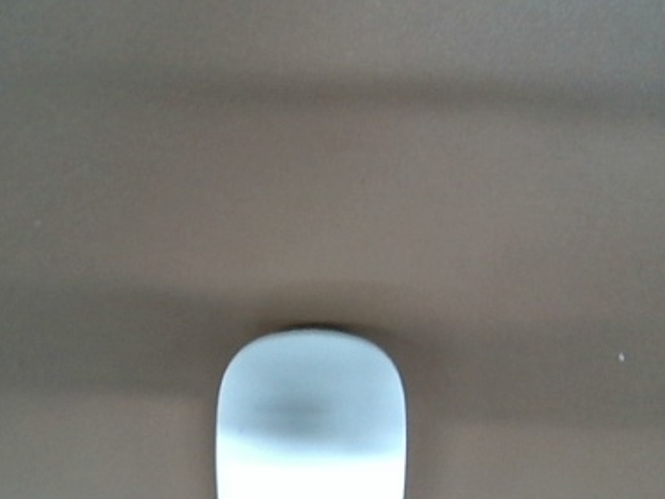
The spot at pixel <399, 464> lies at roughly 21.0 cm from the camera.
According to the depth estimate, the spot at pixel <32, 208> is 19.3 cm from the camera.
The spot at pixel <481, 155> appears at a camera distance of 18.8 cm.
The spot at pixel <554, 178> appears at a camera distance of 19.1 cm.
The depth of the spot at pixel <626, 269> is 20.3 cm.
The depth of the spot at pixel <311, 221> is 19.5 cm.
